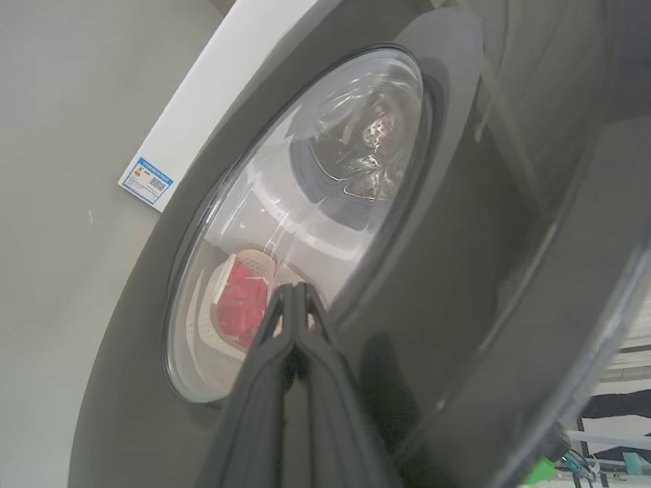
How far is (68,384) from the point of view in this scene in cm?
50.8

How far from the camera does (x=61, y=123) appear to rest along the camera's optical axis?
0.648 metres

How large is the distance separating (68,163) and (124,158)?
120 millimetres

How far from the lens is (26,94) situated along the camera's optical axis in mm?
609

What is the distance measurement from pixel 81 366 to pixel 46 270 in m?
0.185

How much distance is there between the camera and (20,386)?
45.5 centimetres

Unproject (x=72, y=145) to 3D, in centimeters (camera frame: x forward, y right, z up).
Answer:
(65.3, -53.8, 21.2)

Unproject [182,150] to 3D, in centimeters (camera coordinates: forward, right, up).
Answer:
(54.6, -24.3, 15.9)

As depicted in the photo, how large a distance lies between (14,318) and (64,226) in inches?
7.58

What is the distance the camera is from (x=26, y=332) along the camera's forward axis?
48.7cm

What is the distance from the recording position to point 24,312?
1.623ft

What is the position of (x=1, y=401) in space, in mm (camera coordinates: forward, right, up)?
(431, -493, -240)

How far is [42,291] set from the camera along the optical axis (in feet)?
1.725

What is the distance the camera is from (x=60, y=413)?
483 mm

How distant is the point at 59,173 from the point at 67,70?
0.270 meters

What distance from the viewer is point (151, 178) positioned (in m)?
0.592
